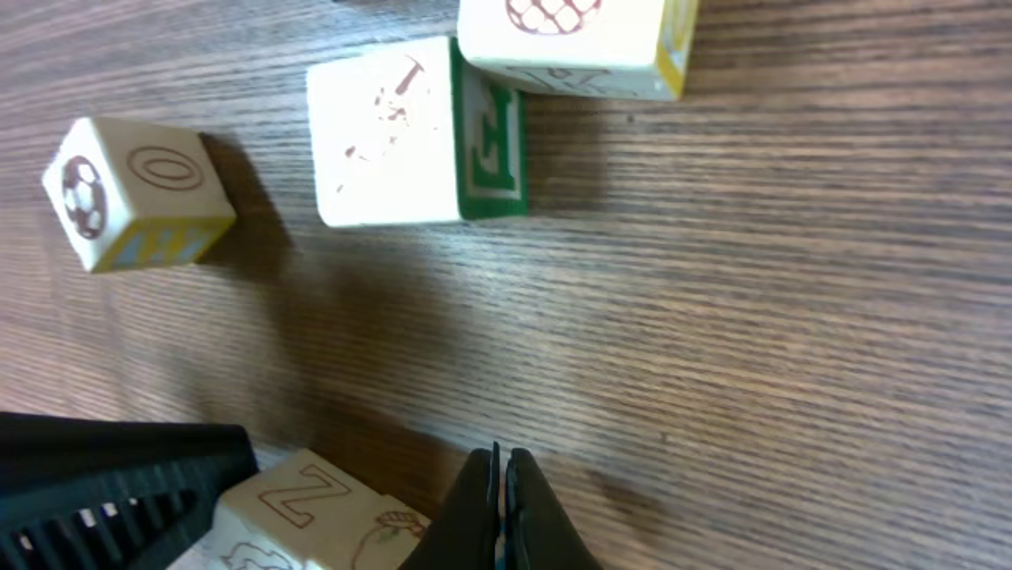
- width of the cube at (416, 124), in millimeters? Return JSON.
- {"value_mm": 40}
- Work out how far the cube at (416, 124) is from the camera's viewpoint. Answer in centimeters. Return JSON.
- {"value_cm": 8.4}
